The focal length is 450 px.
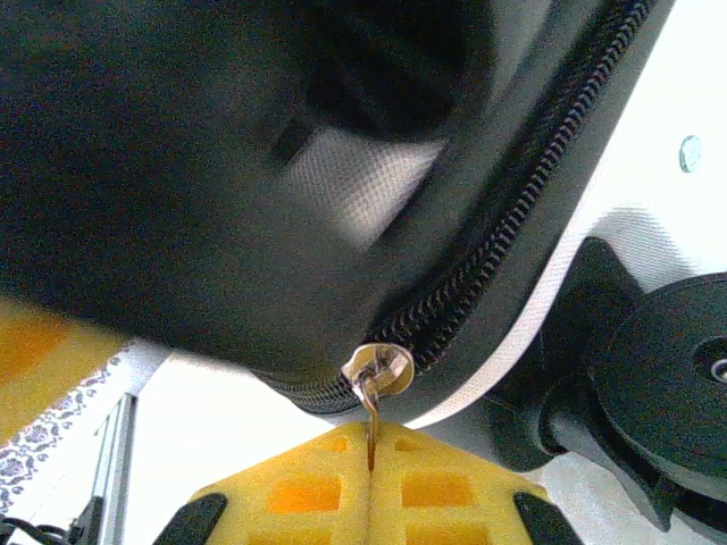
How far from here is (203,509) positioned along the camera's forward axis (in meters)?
0.060

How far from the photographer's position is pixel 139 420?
0.562 metres

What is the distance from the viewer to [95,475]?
1.825 ft

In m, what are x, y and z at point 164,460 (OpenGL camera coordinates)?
(-0.193, -0.177, -0.428)

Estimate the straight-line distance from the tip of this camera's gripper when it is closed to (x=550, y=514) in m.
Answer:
0.042

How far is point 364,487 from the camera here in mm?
65

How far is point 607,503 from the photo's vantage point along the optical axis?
5.59 inches

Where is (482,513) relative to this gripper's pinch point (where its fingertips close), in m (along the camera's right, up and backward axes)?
(0.015, 0.004, 0.034)

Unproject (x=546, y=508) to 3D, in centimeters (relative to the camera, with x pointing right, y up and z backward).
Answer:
(2.5, -3.1, -6.0)

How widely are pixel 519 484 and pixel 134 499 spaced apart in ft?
1.562

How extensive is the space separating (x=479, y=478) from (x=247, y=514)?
0.034m

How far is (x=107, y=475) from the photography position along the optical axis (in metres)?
0.525

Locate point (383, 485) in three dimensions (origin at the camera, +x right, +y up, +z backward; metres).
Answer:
(0.003, -0.031, -0.066)

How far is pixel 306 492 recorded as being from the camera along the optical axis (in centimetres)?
7.2

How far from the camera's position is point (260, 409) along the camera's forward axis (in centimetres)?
34.6

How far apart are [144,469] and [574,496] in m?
0.440

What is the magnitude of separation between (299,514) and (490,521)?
25 millimetres

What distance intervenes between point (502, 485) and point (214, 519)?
41 millimetres

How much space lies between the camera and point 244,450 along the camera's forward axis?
1.078 ft
